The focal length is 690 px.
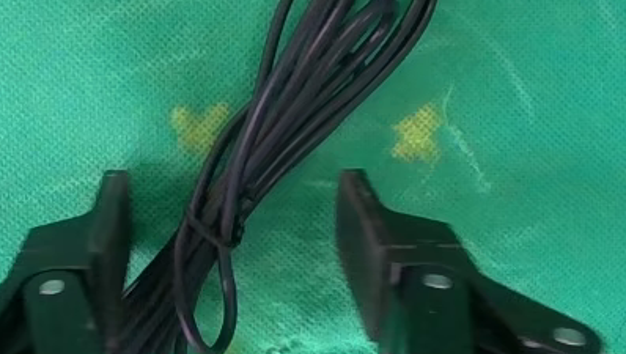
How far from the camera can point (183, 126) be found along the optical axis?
0.551ft

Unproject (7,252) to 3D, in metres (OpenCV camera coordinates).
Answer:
(-0.075, 0.019, 0.159)

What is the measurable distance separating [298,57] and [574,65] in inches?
3.04

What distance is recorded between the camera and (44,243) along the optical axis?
0.12 metres

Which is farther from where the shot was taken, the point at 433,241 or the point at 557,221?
the point at 557,221

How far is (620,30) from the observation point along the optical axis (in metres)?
0.20

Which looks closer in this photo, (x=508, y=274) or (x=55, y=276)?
(x=55, y=276)

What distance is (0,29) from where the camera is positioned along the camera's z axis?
155 mm

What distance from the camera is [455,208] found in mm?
188

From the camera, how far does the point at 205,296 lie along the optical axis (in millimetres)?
171

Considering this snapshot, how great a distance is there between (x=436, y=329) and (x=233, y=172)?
0.07 metres

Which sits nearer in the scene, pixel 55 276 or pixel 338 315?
pixel 55 276

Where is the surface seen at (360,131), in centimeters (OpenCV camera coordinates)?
(1.1, -1.2, 18.0)

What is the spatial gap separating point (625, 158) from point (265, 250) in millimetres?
101

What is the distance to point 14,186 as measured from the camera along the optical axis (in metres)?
0.16

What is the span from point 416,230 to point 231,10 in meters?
0.07

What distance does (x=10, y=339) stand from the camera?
0.336 ft

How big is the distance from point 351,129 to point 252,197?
3.2 centimetres

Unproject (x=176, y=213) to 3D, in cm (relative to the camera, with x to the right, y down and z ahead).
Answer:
(-3.4, 0.9, 16.9)

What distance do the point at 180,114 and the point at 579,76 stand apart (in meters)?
0.11

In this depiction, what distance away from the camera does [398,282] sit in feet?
0.41
